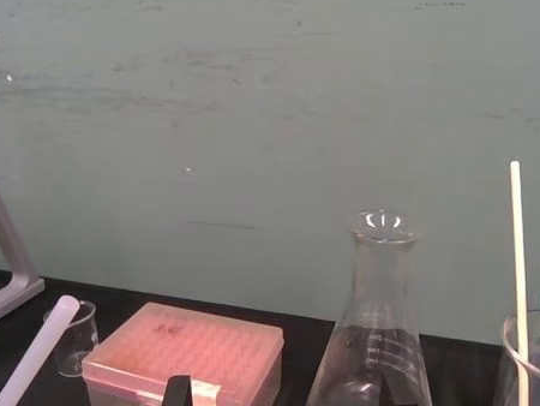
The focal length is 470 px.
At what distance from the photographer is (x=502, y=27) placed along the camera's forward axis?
1.798 feet

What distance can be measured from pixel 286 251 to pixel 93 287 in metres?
0.311

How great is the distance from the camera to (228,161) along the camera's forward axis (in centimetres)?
70.4

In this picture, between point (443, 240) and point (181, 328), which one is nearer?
point (181, 328)

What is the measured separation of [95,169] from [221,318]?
1.697 feet

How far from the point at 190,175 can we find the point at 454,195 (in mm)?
381

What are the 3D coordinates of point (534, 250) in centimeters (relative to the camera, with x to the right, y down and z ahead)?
(34.2, 6.2, 61.3)

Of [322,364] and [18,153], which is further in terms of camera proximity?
[18,153]

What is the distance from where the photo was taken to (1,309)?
447 millimetres

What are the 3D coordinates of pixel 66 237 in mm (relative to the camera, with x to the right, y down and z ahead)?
(-370, 62, 848)

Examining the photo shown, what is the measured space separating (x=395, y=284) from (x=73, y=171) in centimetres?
67.1

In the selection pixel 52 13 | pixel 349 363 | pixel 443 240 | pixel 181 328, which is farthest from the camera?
pixel 52 13

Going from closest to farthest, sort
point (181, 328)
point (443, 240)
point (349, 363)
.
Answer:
point (349, 363) → point (181, 328) → point (443, 240)

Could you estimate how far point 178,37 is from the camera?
0.666m

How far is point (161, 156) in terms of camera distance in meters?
0.735

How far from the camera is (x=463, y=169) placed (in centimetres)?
60.9

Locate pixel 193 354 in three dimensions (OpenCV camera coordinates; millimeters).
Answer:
(-52, 103, 315)

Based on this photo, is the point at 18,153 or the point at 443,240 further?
the point at 18,153

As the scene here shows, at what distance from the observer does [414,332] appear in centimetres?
28.7

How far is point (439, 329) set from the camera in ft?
2.260

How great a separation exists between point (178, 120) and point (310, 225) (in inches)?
9.84

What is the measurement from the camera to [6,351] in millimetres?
401

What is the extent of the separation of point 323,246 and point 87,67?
451mm
